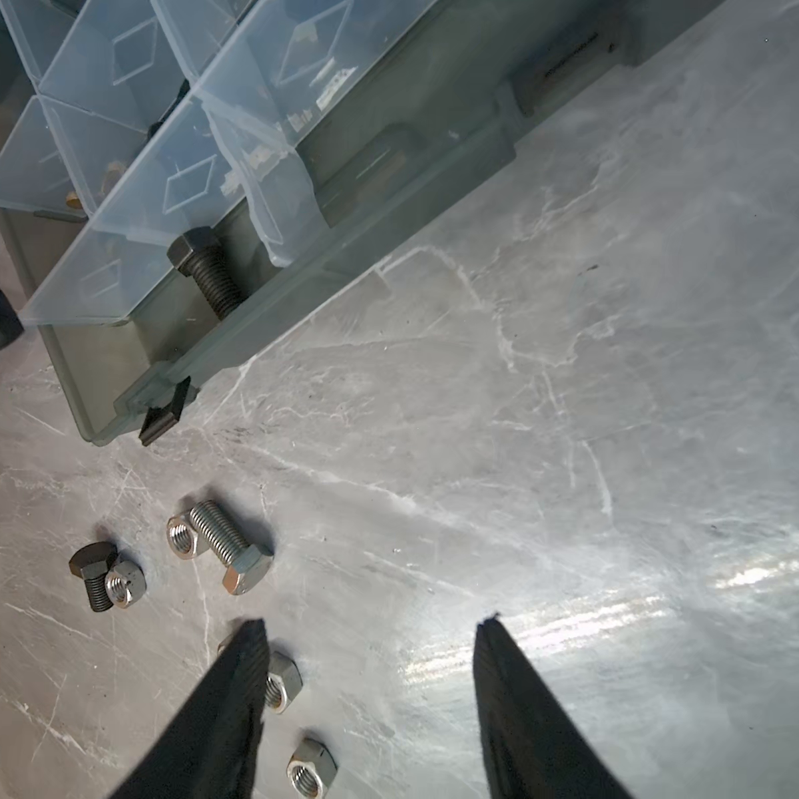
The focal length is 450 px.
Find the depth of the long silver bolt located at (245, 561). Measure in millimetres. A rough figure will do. 227 millimeters
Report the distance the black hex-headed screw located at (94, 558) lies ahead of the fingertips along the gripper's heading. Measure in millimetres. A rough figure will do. 154 millimeters
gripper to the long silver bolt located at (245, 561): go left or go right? left
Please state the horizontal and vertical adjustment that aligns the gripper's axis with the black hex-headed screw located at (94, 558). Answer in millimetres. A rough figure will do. left: 185 millimeters; down: 136 millimeters
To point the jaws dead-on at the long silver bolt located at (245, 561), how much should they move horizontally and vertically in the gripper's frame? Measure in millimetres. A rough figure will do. left: 66 millimeters; down: 85 millimeters
